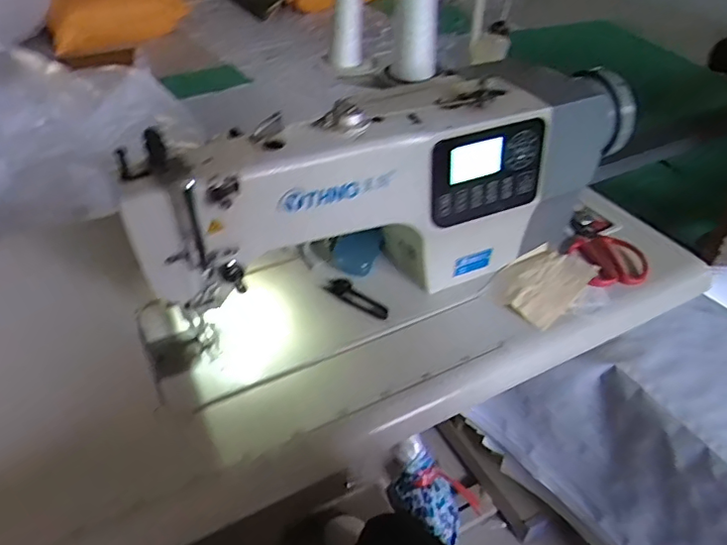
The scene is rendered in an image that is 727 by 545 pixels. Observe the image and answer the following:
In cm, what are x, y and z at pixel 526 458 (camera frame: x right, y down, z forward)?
(30.5, 34.7, 103.9)

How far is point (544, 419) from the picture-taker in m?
1.01

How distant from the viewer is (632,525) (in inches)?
35.01

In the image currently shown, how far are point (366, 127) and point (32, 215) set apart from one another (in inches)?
53.07

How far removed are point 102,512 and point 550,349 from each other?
1.625ft

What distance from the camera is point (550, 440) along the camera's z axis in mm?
999

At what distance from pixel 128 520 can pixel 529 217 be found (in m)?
0.54

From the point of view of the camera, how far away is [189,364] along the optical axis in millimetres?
626

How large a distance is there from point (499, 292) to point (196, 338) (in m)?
0.37

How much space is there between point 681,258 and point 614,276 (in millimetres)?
132

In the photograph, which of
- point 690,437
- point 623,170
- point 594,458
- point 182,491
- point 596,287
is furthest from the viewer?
point 623,170

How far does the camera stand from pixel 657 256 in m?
0.81

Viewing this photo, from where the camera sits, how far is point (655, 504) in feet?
2.81

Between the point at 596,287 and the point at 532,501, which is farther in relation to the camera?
the point at 532,501

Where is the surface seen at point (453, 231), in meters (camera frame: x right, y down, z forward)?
(0.104, -0.048, 0.644)

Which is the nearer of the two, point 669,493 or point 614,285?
point 614,285

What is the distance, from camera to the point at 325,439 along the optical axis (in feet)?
1.86

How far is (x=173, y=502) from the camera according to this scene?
1.668 feet

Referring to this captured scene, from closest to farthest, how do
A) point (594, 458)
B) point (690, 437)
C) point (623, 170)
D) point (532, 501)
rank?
point (690, 437) < point (594, 458) < point (532, 501) < point (623, 170)

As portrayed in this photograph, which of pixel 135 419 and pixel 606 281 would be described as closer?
pixel 135 419

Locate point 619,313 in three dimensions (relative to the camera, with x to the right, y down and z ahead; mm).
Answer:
(314, 50, 682)

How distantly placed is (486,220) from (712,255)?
124.2 centimetres

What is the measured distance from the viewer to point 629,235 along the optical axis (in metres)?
0.80
